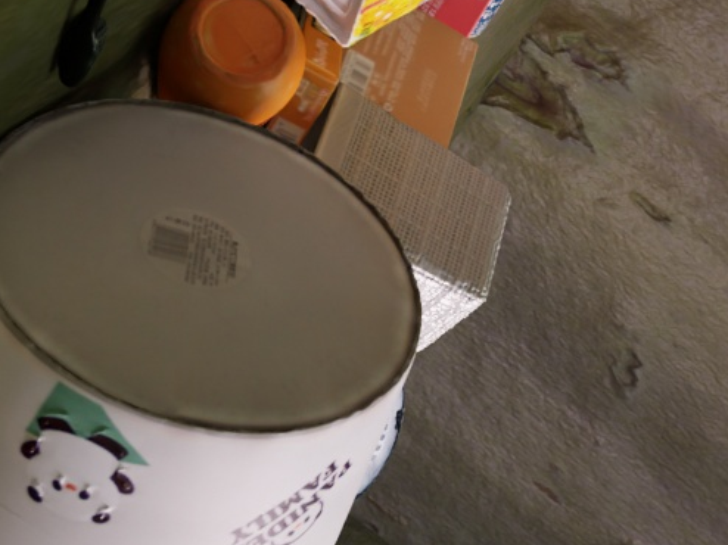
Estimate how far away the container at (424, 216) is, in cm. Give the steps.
Edges: (341, 89), (465, 319)
Physical size ≈ 13.8 cm
Size in pixels = √((465 − 341)² + (319 − 89)²) = 261 px
Focal length ≈ 1350 px
Distance = focal length × physical size / size in pixels = 1350 × 13.8 / 261 = 71.4 cm
